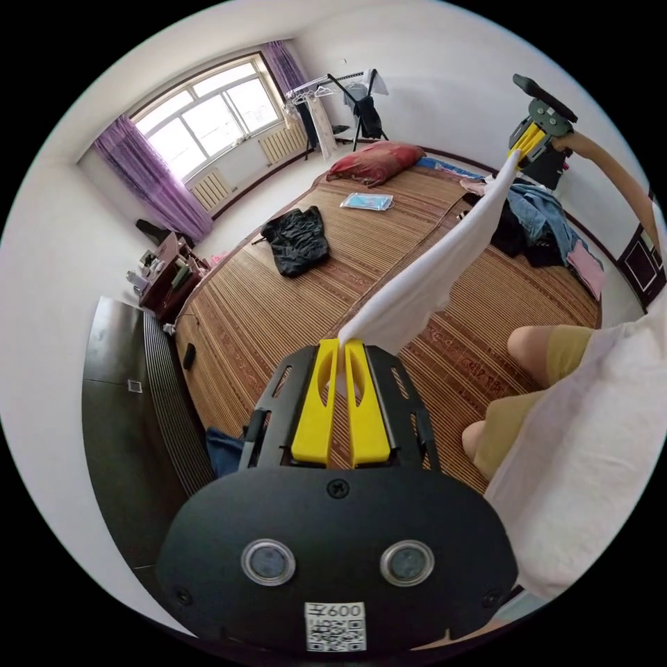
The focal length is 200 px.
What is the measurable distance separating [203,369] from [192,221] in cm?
365.8

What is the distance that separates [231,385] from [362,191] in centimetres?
144.7

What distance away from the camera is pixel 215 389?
0.91 m

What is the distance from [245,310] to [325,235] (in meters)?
0.65

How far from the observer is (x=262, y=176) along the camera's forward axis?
10.617ft

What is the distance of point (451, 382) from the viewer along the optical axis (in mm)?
640

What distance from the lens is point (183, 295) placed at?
1.34 m

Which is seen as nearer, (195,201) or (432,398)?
(432,398)

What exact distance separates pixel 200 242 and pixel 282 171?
2.35 metres

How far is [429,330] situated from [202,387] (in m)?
1.21

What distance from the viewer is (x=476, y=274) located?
746 millimetres

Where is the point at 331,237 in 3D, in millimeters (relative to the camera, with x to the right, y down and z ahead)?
(-34, -593, 1052)

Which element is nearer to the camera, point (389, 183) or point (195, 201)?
point (389, 183)

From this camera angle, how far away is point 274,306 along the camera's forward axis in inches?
38.71

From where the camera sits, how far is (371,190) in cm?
108.1

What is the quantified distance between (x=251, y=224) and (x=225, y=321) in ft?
7.73

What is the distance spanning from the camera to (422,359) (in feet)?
2.30

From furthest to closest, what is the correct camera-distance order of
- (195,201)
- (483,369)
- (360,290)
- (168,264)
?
(195,201) > (168,264) > (360,290) > (483,369)

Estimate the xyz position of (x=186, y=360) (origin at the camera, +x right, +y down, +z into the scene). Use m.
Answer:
(-0.964, 0.135, 1.025)

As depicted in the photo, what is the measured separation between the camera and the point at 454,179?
3.077 ft

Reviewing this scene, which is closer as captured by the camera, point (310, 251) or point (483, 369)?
point (483, 369)

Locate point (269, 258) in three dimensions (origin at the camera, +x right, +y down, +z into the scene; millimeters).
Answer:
(-433, -516, 1145)

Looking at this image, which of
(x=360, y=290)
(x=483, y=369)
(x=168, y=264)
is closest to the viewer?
(x=483, y=369)
